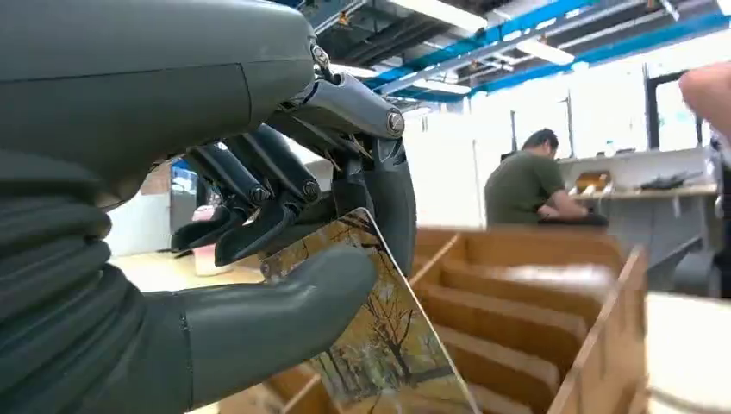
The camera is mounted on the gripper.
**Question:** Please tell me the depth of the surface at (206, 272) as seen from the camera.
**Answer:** About 87 cm from the camera.

